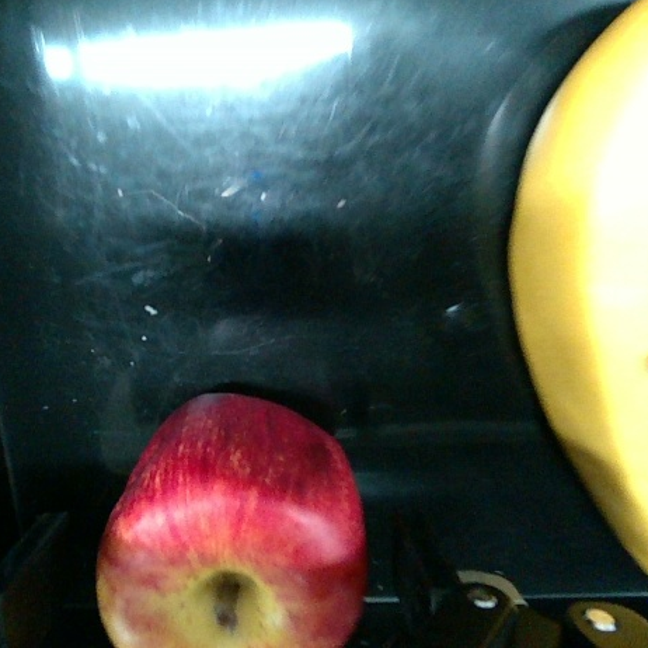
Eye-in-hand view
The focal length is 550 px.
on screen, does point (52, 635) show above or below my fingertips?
Point (52, 635) appears below the fingertips in the frame.
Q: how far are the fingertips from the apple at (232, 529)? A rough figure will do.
The fingertips are 5 cm from the apple at (232, 529).
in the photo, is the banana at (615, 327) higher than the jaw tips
Yes.
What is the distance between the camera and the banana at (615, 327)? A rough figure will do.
Around 13 cm.
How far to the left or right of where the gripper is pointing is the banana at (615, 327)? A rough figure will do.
For the banana at (615, 327): 10 cm right.
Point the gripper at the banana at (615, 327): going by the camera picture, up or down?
Up.
